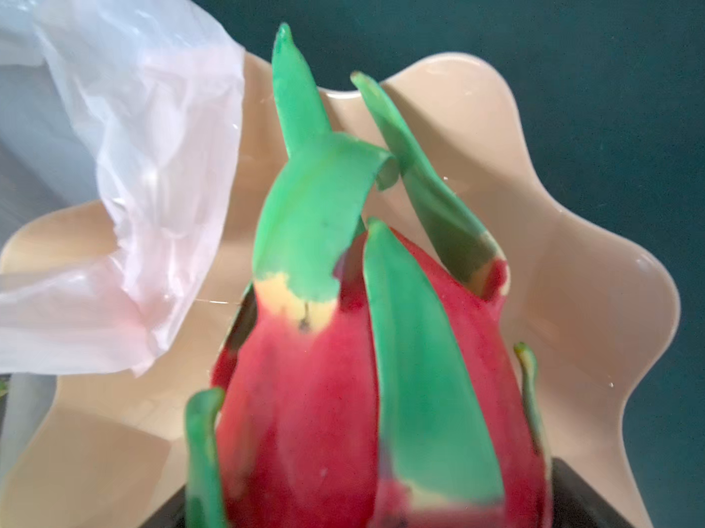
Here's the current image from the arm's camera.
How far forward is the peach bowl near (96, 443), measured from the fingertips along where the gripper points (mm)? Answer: The remaining forward travel before the fingers are even with the peach bowl near (96, 443) is 47 millimeters.
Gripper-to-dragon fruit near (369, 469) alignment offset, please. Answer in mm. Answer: Along its own axes, the gripper should go toward the dragon fruit near (369, 469) by 0 millimeters left and 30 millimeters up.
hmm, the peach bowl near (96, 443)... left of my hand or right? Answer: With the gripper as reference, the peach bowl near (96, 443) sits to the left.
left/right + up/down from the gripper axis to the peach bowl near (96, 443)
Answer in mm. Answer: The sideways and vertical offset from the gripper's axis to the peach bowl near (96, 443) is 125 millimeters left and 39 millimeters down.
